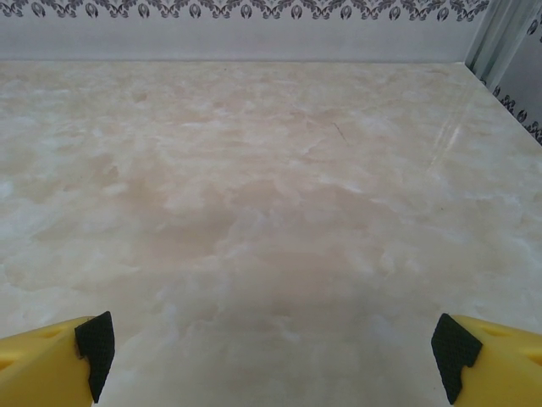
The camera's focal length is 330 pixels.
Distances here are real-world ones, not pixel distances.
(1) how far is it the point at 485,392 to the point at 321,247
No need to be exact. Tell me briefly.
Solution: About 6 in.
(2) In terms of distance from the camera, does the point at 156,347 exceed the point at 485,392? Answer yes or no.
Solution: yes
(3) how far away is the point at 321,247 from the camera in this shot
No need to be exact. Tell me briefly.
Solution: Roughly 8 in.
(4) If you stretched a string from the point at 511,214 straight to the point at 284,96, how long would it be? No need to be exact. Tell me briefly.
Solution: About 9 in.
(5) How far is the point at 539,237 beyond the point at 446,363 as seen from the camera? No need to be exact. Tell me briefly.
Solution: 5 in.
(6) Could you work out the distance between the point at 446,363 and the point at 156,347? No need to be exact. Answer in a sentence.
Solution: That's roughly 5 in.
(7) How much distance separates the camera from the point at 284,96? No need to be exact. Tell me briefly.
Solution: Looks like 13 in.
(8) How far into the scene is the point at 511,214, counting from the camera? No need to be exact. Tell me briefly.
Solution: About 9 in from the camera.
